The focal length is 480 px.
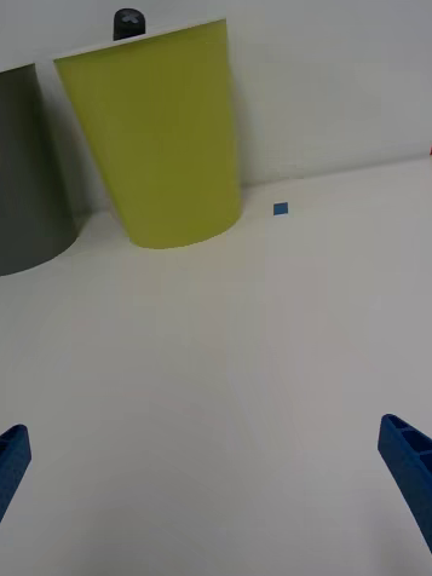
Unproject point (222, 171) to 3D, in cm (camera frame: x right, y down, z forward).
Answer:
(0.7, -13.7, 56.1)

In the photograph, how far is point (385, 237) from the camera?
503 mm

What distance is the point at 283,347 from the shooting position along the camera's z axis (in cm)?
37.6

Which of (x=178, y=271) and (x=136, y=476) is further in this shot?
(x=178, y=271)

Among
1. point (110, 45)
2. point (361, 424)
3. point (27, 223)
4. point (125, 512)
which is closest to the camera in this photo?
point (125, 512)

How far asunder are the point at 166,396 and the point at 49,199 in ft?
1.205

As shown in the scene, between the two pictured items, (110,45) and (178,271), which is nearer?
(110,45)

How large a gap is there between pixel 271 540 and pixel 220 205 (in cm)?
41.0

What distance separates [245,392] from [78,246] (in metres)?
0.395

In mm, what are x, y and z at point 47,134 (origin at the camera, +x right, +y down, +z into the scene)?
(-215, -195, 602)

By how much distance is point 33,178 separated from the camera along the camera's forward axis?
0.577 m

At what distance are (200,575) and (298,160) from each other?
58.9 centimetres

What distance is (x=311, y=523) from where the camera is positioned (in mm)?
246

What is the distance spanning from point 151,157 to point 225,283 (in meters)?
0.164

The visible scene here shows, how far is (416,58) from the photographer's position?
62.2 centimetres

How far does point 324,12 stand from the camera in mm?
595

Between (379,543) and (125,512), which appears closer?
(379,543)

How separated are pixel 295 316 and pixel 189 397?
0.398 feet

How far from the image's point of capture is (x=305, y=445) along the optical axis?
0.290 metres

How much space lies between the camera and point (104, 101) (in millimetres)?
485

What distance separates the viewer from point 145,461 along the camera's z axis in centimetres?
30.2

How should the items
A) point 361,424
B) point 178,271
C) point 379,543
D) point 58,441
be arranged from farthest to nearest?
point 178,271
point 58,441
point 361,424
point 379,543

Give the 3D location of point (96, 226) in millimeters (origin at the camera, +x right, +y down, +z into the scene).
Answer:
(-178, -90, 701)
